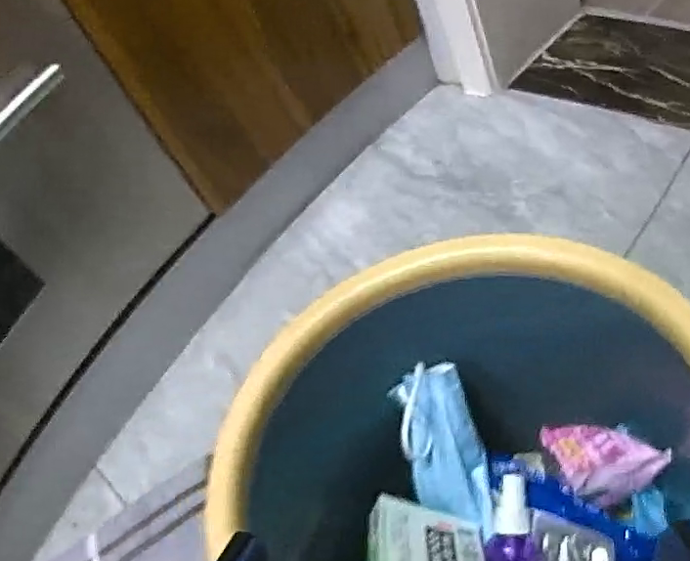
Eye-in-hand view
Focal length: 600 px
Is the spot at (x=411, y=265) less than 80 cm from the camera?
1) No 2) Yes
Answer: 2) Yes
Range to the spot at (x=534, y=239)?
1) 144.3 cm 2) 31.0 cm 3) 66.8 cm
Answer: 2) 31.0 cm
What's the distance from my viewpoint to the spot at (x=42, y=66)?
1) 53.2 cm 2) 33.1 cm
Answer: 1) 53.2 cm
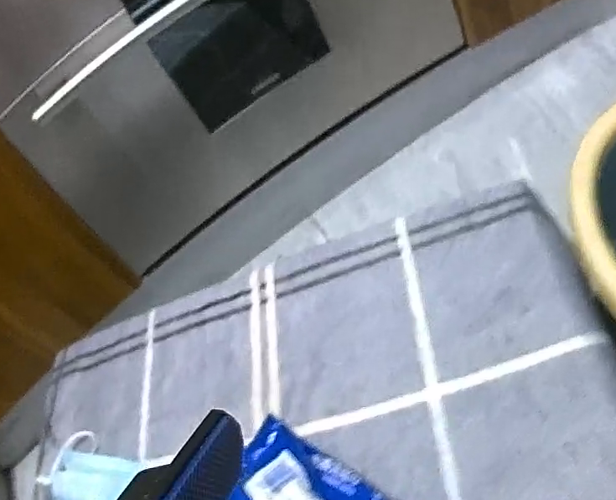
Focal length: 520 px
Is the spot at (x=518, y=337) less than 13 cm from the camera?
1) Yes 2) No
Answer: 2) No
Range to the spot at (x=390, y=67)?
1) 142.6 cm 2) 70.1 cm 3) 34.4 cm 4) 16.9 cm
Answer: 2) 70.1 cm
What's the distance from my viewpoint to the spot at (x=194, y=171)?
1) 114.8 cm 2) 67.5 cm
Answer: 2) 67.5 cm
